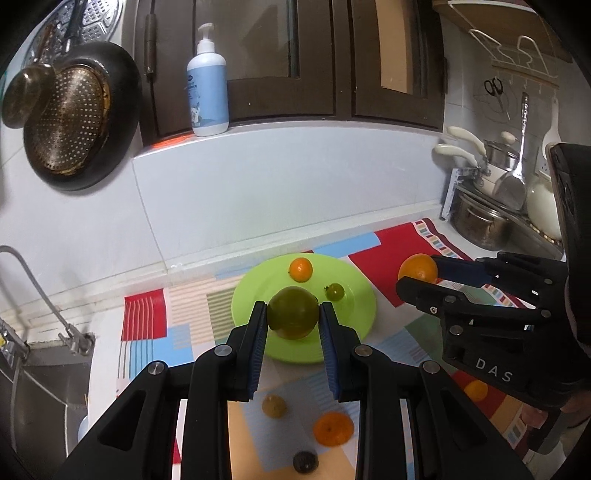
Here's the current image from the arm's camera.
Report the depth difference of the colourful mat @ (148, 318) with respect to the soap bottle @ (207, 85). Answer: 7.5 cm
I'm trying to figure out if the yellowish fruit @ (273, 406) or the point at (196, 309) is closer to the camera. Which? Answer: The yellowish fruit @ (273, 406)
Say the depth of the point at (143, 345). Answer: 27.1 cm
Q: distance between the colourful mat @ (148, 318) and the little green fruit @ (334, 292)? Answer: 31.2 cm
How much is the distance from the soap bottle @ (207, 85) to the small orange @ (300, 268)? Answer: 31.9 cm
